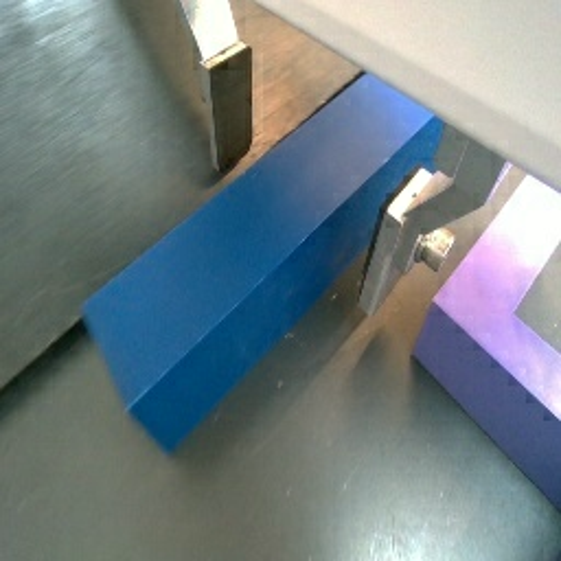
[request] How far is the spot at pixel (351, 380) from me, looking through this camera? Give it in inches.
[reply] 5.4
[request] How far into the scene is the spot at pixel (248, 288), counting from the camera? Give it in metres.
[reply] 0.115
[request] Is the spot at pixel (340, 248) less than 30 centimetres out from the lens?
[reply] yes
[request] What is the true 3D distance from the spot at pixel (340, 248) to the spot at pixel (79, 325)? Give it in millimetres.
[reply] 121
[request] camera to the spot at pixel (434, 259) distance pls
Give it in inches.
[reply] 4.7
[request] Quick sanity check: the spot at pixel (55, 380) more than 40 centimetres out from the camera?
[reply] no
